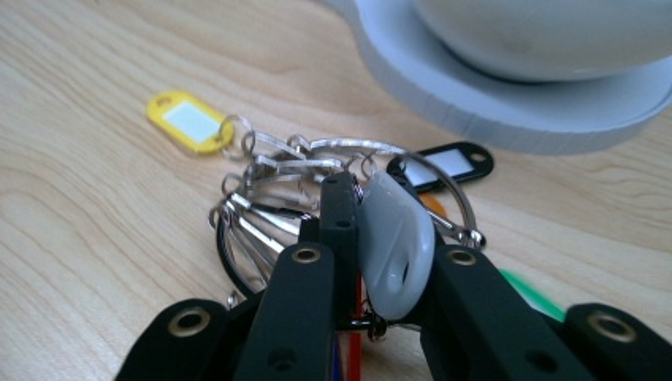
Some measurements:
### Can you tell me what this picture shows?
A black gripper is holding a pale tag over a bunch of metal rings and colored key tags on a table, next to a pale rounded object on a base.

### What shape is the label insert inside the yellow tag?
A rectangle

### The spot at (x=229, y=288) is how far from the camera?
11.6 centimetres or so.

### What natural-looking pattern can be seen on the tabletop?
Woodgrain

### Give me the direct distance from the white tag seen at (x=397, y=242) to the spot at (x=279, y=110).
Roughly 10.6 centimetres.

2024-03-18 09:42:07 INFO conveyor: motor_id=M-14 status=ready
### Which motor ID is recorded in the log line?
M-14

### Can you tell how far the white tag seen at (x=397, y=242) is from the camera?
Around 8.0 centimetres.

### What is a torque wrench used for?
It tightens a bolt or nut to a set amount of turning force.

